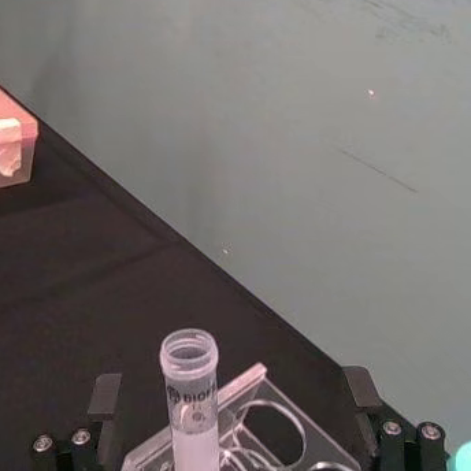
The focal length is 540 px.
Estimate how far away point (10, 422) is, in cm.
26.3
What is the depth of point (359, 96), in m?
0.670
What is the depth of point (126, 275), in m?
0.372
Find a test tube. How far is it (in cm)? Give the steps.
Location: (188, 355)
Endpoints: (171, 417), (217, 416)
Size in the image = sqrt((217 - 171)^2 + (417 - 416)^2) = 46 px
True size: about 1.5 cm
Depth = focal length * true size / size in the image = 540 * 1.5 / 46 = 17.6 cm
